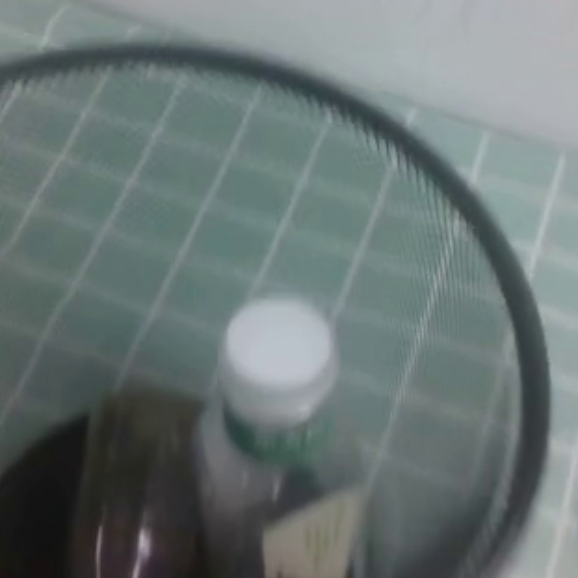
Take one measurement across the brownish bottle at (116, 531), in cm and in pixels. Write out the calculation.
Physical span ≈ 5.6 cm
Endpoints: (72, 525), (194, 543)
Apparent span = √((194 − 72)² + (543 − 525)²) = 123 px
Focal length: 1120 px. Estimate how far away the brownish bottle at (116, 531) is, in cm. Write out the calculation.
Depth = focal length × physical span / apparent span = 1120 × 5.6 / 123 = 51.0 cm
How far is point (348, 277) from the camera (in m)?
0.655
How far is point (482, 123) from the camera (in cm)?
69.6
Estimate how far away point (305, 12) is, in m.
0.667
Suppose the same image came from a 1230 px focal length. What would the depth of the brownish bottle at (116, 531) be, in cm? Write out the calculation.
Depth = focal length × physical span / apparent span = 1230 × 5.6 / 123 = 56.0 cm
